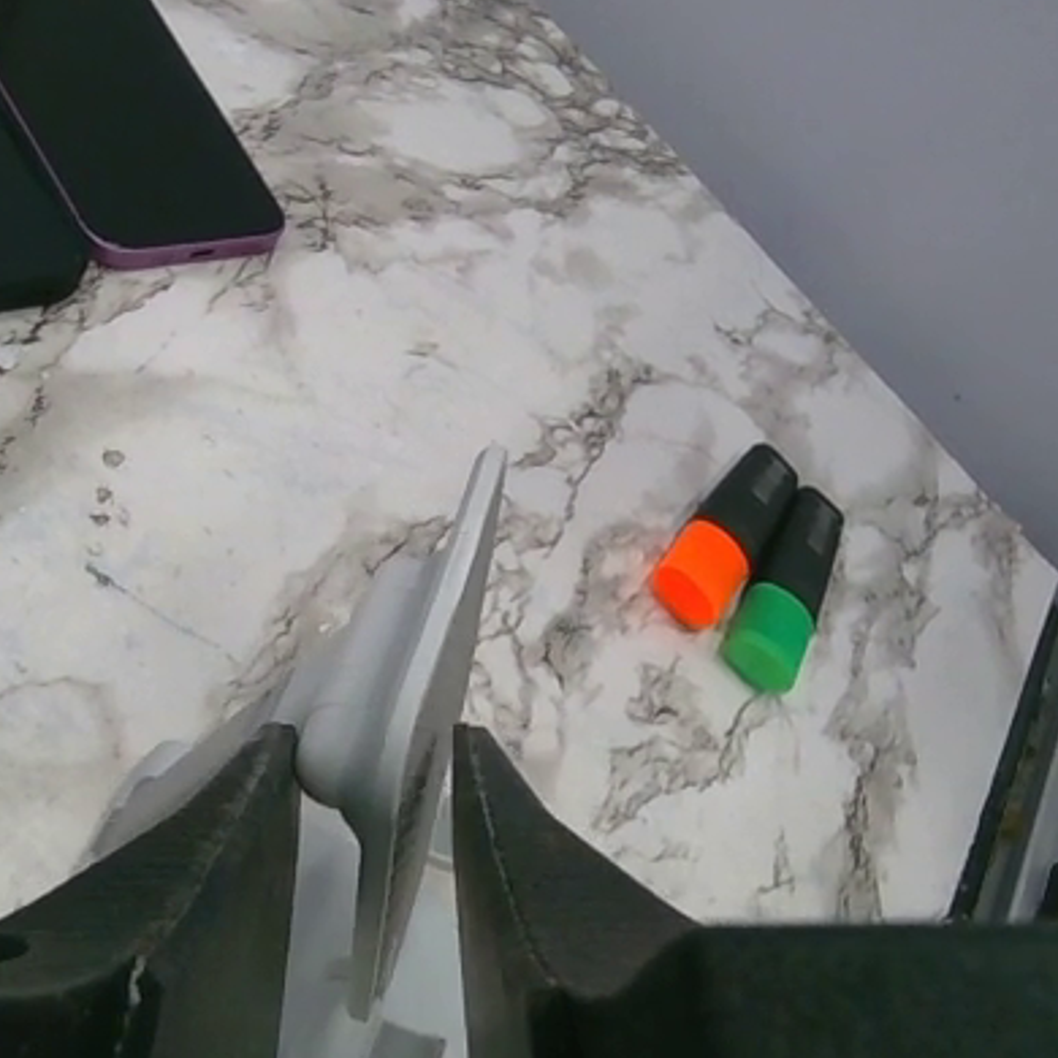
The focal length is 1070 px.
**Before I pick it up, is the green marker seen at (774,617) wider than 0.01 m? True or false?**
true

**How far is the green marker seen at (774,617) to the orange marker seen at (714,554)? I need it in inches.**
1.2 in

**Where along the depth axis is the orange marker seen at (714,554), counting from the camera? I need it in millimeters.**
354 mm

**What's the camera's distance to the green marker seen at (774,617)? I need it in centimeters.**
35.6 cm

